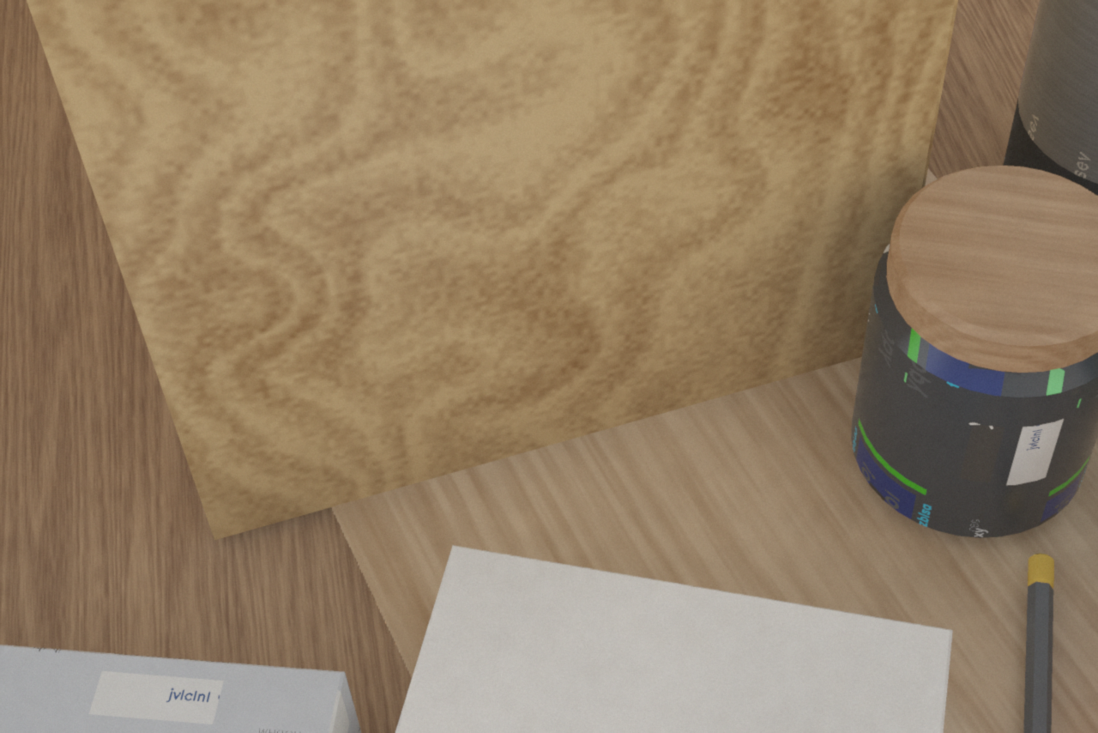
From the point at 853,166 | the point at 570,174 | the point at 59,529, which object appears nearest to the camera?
the point at 570,174

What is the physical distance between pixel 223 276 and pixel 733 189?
0.469 feet

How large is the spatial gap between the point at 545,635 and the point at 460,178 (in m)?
0.125

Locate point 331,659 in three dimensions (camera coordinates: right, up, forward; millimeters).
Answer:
(-64, -86, 510)

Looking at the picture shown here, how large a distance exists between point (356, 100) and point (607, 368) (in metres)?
0.143

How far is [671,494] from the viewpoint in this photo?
53.9cm

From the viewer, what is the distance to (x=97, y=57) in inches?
15.29

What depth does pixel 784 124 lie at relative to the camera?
0.475 metres

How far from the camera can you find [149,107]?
0.403 metres

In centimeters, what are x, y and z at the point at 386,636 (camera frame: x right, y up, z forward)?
(-4.8, -7.9, 51.4)

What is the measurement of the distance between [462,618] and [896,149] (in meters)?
0.180

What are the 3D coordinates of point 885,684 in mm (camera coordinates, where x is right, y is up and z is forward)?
(88, -83, 458)

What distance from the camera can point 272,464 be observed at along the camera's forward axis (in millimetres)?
516

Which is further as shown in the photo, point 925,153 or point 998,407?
point 925,153

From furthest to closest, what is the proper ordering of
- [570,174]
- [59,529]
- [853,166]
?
[59,529]
[853,166]
[570,174]

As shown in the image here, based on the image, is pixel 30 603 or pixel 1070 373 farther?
pixel 30 603

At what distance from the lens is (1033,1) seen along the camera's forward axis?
2.228ft

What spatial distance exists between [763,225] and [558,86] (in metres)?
0.093

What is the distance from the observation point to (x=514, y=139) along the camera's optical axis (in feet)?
1.467

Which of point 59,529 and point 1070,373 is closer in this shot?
point 1070,373

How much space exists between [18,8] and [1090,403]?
1.487 ft

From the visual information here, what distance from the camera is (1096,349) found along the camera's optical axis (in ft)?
1.517

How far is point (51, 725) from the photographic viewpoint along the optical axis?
456 millimetres
